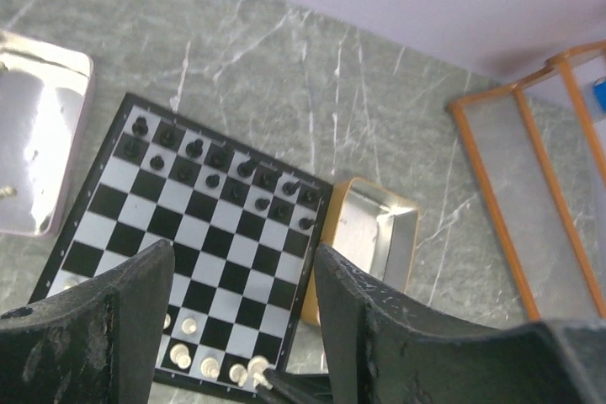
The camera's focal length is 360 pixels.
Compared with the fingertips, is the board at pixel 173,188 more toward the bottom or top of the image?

top

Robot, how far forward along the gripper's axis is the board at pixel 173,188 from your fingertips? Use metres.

about 0.190 m

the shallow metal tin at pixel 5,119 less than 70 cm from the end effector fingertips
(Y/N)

Y

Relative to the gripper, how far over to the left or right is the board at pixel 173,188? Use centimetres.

9.1 cm left

